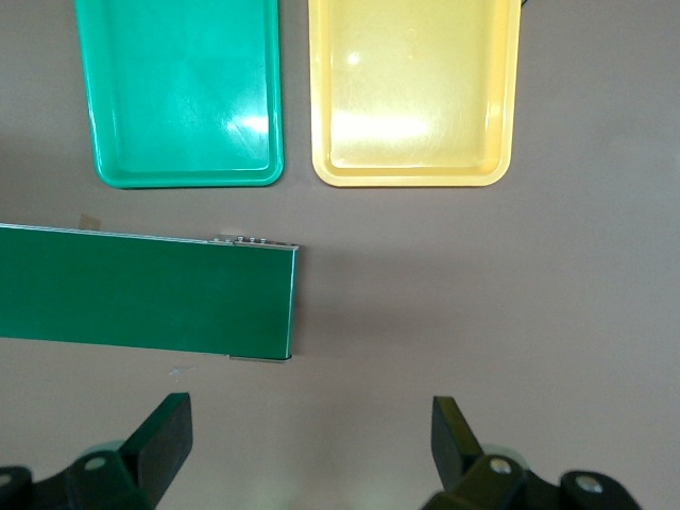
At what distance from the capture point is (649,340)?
622 mm

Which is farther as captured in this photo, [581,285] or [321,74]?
[581,285]

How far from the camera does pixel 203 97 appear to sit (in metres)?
0.552

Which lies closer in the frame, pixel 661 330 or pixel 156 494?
pixel 156 494

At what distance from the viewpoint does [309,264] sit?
1.956 ft

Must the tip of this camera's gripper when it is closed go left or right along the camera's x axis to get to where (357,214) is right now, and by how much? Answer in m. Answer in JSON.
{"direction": "right", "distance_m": 0.032}

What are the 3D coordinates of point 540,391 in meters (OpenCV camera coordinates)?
(0.308, 0.211, 0.637)

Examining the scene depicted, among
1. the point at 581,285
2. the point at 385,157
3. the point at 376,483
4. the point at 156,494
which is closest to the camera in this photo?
the point at 156,494

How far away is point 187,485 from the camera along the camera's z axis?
0.664 metres

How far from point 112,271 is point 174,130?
206 mm

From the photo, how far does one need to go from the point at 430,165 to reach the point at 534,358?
13.25 inches

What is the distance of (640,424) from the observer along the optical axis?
649 millimetres

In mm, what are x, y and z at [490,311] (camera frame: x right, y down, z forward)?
(220, 82, 612)

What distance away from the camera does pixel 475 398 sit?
639 mm

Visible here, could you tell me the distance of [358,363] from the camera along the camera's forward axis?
626 mm

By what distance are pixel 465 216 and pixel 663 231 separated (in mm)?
291

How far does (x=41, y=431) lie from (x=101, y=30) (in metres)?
0.606

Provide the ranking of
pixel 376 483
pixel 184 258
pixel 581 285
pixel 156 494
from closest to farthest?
1. pixel 156 494
2. pixel 184 258
3. pixel 581 285
4. pixel 376 483

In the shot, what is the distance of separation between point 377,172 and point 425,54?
0.167 metres

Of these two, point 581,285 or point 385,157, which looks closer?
point 385,157

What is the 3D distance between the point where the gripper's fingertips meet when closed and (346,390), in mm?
493

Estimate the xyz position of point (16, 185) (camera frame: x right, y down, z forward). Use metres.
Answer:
(-0.459, -0.100, 0.573)

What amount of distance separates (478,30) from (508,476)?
579 millimetres

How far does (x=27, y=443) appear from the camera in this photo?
64.8 centimetres

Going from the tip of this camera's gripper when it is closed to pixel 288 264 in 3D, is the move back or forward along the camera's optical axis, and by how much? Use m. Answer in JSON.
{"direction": "forward", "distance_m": 0.366}

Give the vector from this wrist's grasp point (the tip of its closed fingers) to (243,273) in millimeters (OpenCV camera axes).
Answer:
(-116, -38, 365)

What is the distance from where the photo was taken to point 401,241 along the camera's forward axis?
0.591 m
